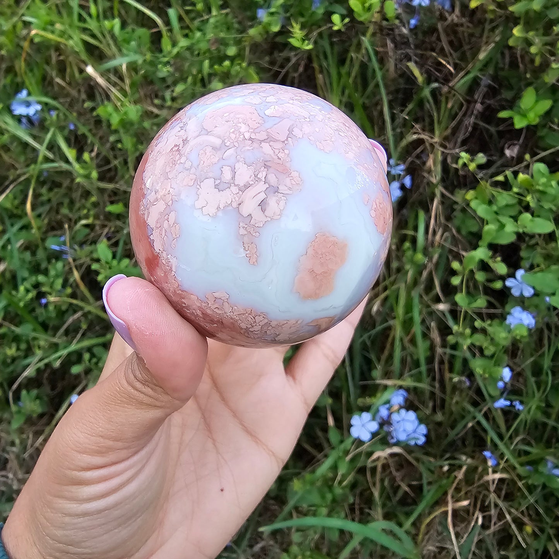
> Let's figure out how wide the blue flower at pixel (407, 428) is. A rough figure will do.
25mm
